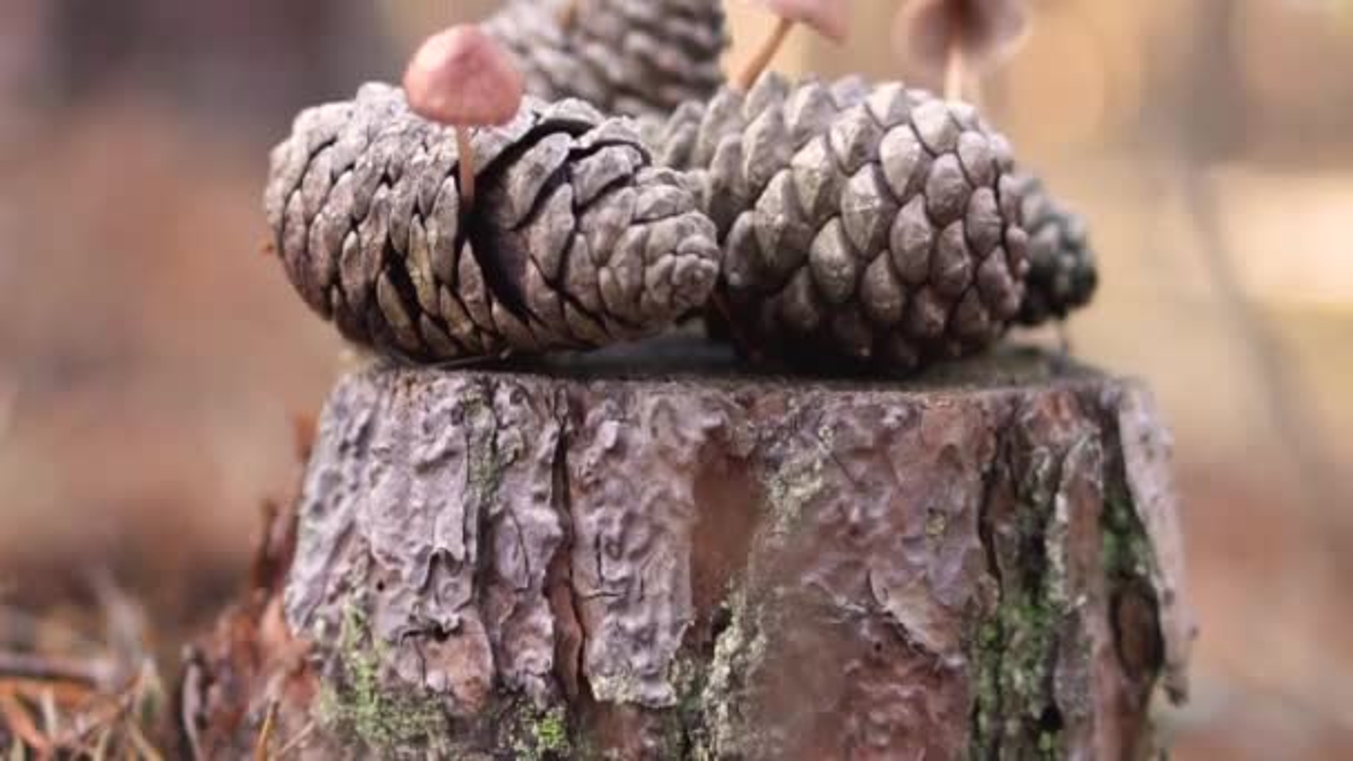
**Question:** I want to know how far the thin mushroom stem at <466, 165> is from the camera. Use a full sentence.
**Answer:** Measured from the camera, the thin mushroom stem at <466, 165> is 0.291 metres away.

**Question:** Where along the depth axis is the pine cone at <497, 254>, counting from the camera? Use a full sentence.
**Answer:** The pine cone at <497, 254> has a depth from the camera of 0.297 metres.

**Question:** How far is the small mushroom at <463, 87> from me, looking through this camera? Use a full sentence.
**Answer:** The depth of the small mushroom at <463, 87> is 0.275 metres.

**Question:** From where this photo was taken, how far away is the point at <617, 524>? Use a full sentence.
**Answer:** The camera sees the point at <617, 524> at a depth of 0.297 metres.

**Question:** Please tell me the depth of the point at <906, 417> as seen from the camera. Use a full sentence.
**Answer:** The depth of the point at <906, 417> is 0.302 metres.

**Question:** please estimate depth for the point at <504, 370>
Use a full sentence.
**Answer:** The point at <504, 370> sits 0.307 metres from the camera.

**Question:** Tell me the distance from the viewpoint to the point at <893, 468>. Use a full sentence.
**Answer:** In this image, the depth of the point at <893, 468> is roughly 0.301 metres.

